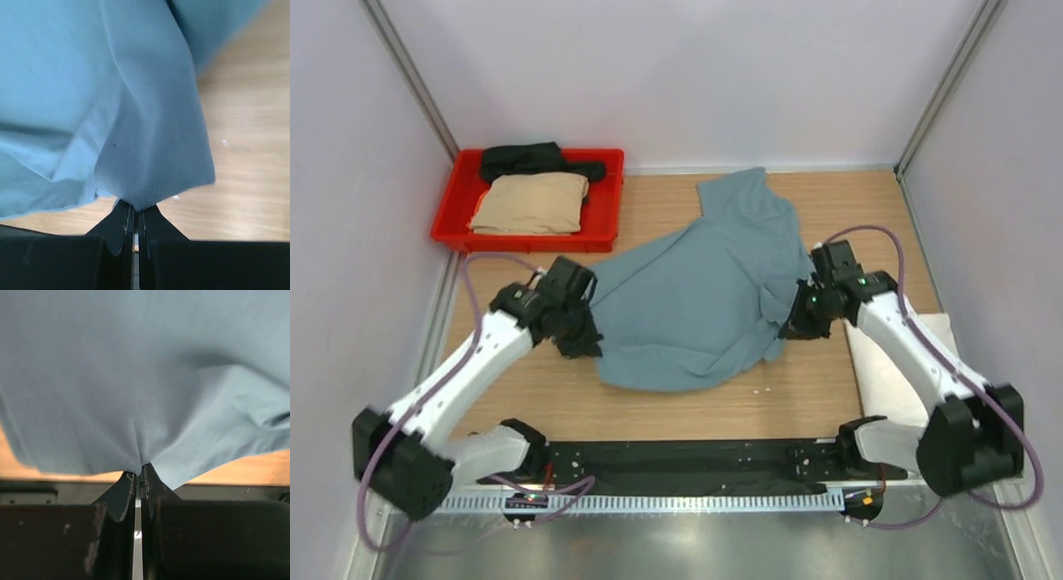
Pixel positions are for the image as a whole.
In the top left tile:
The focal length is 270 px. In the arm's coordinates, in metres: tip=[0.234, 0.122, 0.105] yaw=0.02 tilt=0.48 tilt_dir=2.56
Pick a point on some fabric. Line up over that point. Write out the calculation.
Fabric: pixel (61, 102)
Spot straight below the gripper: (184, 125)
Offset right in the image ≈ -0.121 m
Offset up in the image ≈ 0.000 m
Image right, in the arm's axes = (cos(yaw), sin(yaw)) = (cos(0.02), sin(0.02)) = (1.000, 0.020)
Image up, in the arm's axes = (-sin(yaw), cos(yaw)) = (-0.020, 1.000)
Move = offset right × image right + offset up × image up = -0.121 × (1.000, 0.020) + 0.000 × (-0.020, 1.000) = (-0.121, -0.002) m
New position = tip + move = (0.234, 0.122) + (-0.121, -0.002) = (0.113, 0.120) m
Length of the move = √((-0.121)² + (-0.002)²) = 0.121 m
Lined up already (within 0.02 m)? 0.121 ≥ 0.02, so no
